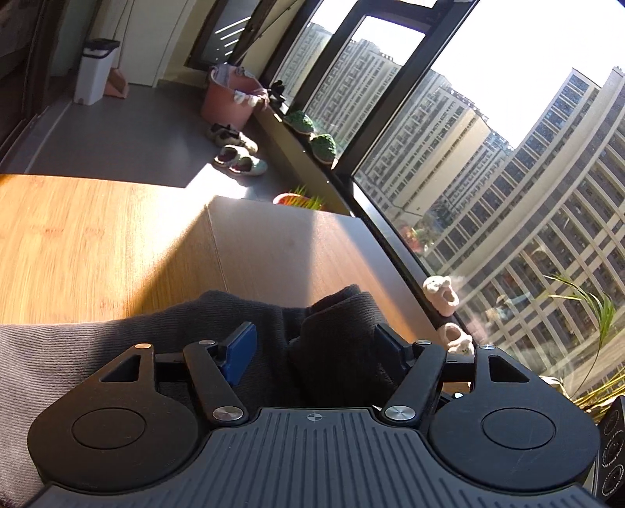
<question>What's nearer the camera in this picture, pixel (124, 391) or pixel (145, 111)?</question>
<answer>pixel (124, 391)</answer>
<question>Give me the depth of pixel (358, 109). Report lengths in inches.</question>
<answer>57.8</answer>
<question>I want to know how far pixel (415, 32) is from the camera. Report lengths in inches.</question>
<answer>43.8</answer>
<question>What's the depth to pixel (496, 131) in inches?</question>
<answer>37.4</answer>
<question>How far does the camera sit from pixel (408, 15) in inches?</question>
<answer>41.7</answer>
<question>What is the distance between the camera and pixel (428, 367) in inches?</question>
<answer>3.1</answer>
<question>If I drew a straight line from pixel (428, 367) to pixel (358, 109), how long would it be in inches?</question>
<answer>64.9</answer>
